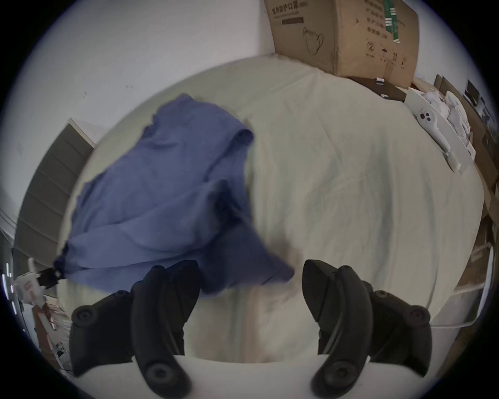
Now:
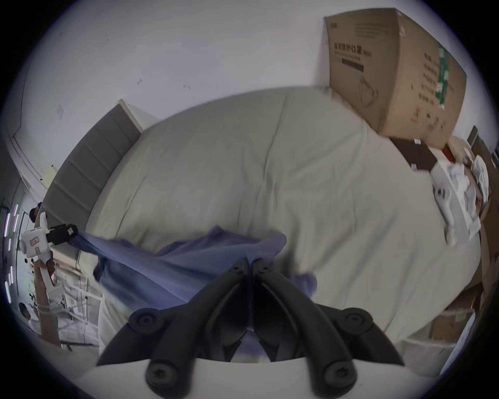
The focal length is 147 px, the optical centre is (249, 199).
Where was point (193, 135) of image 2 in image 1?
[133, 127]
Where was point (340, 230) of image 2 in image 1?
[317, 164]
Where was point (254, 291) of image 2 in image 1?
moved
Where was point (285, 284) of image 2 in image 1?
on the gripper
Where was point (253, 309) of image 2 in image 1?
moved
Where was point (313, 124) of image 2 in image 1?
[257, 77]
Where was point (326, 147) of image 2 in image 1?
[274, 89]
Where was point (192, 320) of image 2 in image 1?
on the gripper
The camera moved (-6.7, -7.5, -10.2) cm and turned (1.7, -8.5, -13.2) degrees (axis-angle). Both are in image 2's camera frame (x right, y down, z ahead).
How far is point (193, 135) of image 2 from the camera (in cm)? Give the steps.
Match in image 1: (133, 127)
Lens distortion: too large to triangulate
Depth by eye ≈ 58.5 cm
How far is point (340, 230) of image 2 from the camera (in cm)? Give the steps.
Match in image 1: (317, 164)
Lens distortion: too large to triangulate
Depth by eye ≈ 25.0 cm
